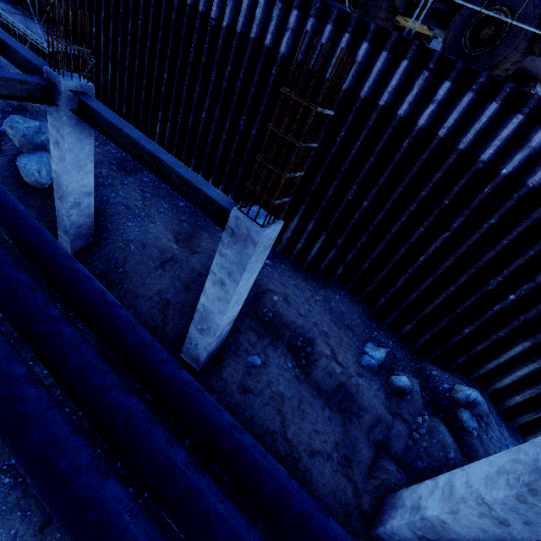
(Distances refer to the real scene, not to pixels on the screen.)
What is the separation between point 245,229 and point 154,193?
718 cm

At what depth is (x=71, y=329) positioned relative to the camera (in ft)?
15.3

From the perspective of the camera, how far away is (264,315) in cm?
720

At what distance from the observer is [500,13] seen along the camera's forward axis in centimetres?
628

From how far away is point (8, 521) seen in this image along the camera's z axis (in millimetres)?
4055

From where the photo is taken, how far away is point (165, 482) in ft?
12.0

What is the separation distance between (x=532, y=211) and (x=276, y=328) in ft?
20.0

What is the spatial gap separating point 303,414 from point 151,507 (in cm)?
316

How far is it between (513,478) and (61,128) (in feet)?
31.2

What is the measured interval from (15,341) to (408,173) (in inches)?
393

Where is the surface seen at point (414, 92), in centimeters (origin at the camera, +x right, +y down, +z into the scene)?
(314, -387, 589)

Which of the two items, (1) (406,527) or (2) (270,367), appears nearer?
(1) (406,527)

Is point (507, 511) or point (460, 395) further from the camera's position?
point (460, 395)

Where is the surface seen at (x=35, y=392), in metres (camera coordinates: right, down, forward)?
(-3.31, 1.72, 3.81)

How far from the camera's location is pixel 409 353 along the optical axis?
763cm

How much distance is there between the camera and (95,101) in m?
5.31

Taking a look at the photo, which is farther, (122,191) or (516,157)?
(122,191)

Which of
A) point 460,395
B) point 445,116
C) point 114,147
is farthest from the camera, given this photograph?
point 114,147

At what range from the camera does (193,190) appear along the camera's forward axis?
183 inches

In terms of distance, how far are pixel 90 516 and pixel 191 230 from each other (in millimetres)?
7253

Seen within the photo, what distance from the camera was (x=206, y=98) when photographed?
28.3ft

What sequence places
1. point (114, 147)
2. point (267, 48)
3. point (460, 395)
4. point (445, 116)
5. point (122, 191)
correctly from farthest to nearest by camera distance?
point (114, 147) > point (122, 191) > point (267, 48) > point (460, 395) > point (445, 116)

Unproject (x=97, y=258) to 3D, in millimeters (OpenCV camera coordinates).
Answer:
(-4878, -346, 7633)
